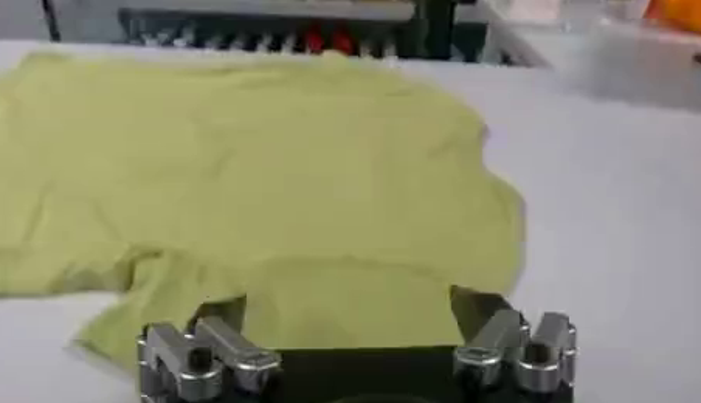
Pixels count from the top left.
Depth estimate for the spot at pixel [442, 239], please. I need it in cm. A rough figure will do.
It's about 34 cm away.

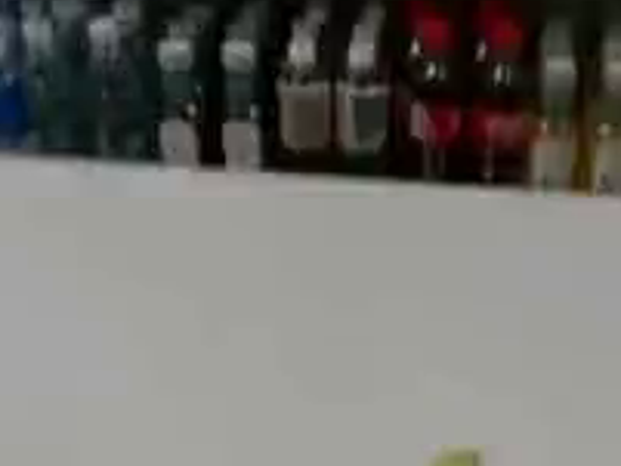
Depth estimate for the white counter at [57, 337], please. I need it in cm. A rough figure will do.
It's about 34 cm away.

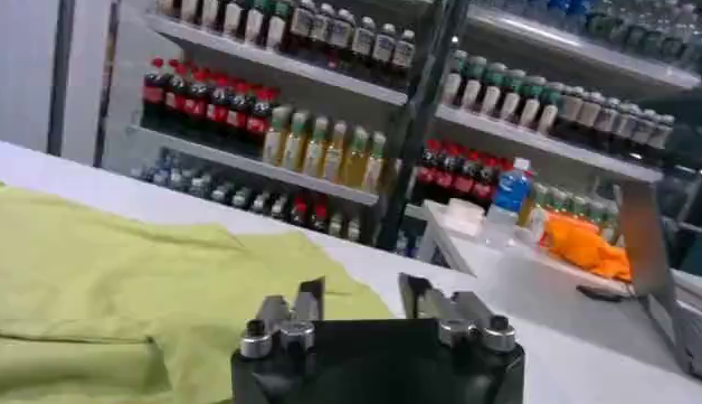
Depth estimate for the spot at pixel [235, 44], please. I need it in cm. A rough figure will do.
It's about 122 cm away.

